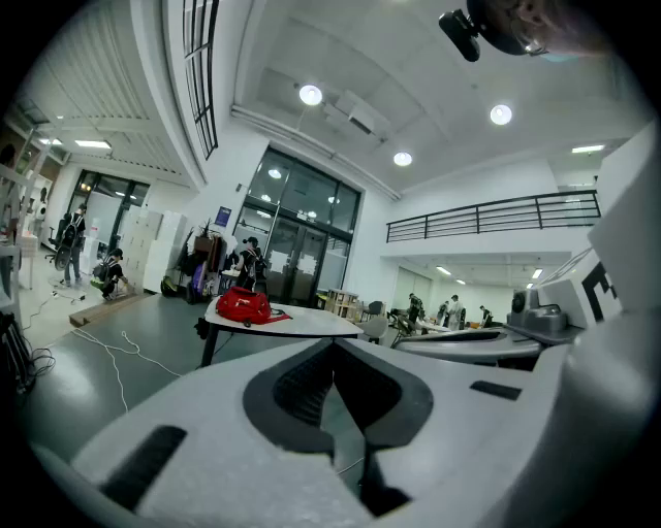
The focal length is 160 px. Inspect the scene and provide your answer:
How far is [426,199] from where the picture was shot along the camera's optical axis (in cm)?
446.4

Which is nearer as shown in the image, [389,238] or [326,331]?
[326,331]

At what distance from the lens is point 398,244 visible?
16.517 feet

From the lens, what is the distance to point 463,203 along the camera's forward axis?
3365 mm

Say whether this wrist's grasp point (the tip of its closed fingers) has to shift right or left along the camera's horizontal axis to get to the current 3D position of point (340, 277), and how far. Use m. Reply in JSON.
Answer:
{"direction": "right", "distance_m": 0.327}

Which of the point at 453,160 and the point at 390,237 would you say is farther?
the point at 390,237

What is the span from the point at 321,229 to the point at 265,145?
2.931 metres

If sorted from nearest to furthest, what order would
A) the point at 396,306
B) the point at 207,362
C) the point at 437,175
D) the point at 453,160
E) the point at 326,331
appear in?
1. the point at 207,362
2. the point at 326,331
3. the point at 453,160
4. the point at 437,175
5. the point at 396,306

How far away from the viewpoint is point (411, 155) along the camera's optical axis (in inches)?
147.98

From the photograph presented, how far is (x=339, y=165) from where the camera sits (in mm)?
4623

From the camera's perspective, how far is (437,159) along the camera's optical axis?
3.522 metres

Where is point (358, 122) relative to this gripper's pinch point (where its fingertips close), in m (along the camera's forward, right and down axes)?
(2.651, 0.637, -3.224)

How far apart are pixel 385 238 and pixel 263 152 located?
4.891 meters

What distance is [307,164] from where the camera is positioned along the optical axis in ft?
14.693

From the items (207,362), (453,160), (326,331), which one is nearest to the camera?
(207,362)

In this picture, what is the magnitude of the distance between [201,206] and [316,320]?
3702mm

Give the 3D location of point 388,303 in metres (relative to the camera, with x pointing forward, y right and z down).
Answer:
(5.713, 2.268, 1.582)

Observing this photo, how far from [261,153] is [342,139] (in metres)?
2.319

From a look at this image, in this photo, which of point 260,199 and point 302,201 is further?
point 302,201

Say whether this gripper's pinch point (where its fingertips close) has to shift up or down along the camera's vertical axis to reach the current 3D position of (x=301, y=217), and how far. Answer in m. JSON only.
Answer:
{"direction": "up", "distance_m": 1.379}

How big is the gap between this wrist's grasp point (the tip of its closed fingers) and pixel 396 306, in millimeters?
6687

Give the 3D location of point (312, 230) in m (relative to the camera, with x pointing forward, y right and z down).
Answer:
(4.591, -0.531, -0.977)

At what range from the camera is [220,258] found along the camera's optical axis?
2948 millimetres

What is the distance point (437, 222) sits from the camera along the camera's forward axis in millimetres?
3993

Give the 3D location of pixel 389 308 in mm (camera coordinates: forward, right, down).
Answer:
(5655, 2298, 1775)

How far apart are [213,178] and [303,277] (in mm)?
3513

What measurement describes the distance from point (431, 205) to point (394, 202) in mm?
1665
